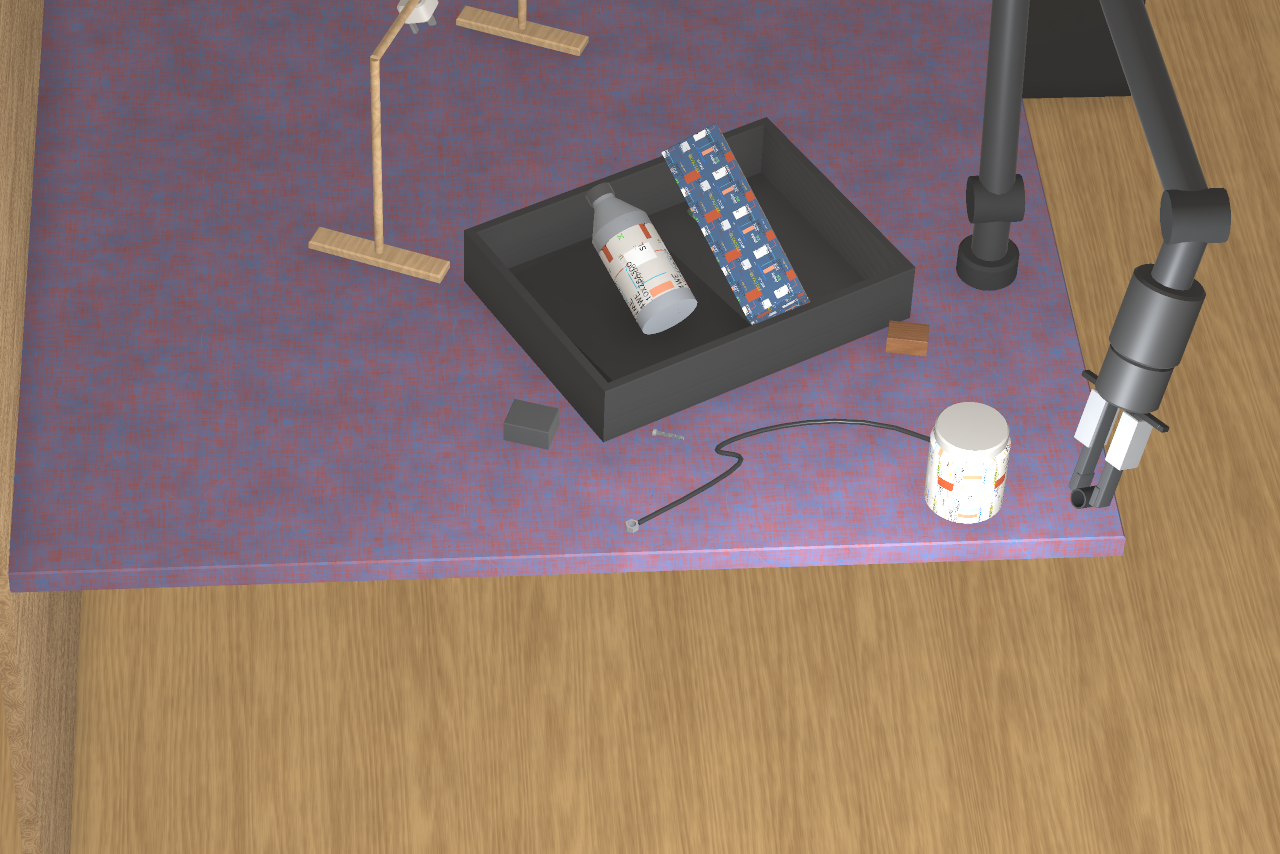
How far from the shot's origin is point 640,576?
4.929m

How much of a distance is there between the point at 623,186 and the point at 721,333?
236 millimetres

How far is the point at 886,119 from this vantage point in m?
4.446

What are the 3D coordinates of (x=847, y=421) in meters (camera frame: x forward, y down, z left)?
(4.065, -0.006, -0.224)

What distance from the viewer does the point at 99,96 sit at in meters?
4.432

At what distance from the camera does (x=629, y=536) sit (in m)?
3.936

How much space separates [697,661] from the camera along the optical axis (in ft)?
15.824

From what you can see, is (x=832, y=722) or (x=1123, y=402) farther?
(x=832, y=722)

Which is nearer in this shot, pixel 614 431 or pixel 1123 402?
pixel 1123 402

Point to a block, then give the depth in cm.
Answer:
[907, 338], 413.8 cm

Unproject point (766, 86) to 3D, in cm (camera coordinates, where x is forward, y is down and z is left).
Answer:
(448.4, -40.5, -15.1)

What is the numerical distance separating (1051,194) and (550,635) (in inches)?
45.36

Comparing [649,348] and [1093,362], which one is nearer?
[649,348]

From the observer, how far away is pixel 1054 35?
558.7 centimetres

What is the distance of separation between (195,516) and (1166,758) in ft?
4.635

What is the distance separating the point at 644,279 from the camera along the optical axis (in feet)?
13.367

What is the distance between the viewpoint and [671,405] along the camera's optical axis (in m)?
4.061

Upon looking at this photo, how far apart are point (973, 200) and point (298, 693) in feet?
3.816
